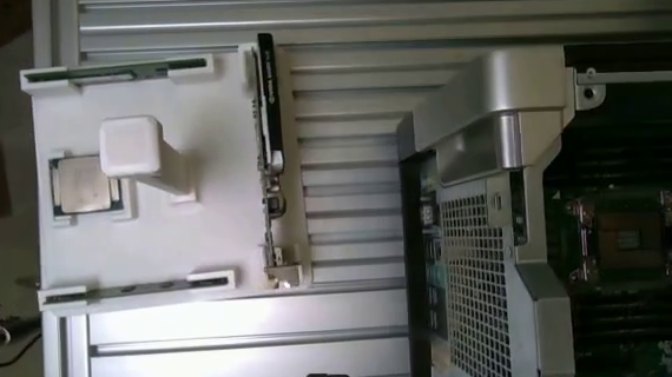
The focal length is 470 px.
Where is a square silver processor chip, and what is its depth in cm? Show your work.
Pixel: (80, 187)
Edge pixels: (52, 187), (118, 181)
Span in pixels = sqrt((118 - 52)^2 + (187 - 181)^2) = 66 px
True span ≈ 5.0 cm
Depth = focal length * true span / span in pixels = 470 * 5.0 / 66 = 35.6 cm
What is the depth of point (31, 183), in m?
1.201
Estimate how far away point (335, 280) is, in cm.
37.6
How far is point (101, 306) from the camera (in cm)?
35.9
